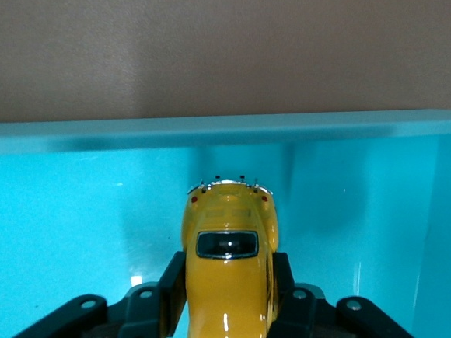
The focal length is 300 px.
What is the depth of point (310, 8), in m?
0.16
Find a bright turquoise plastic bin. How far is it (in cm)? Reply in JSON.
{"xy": [386, 193], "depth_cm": 19.8}
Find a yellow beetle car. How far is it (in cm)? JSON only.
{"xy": [228, 225], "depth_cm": 12.9}
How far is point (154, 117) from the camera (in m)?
0.16
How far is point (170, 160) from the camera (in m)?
0.17
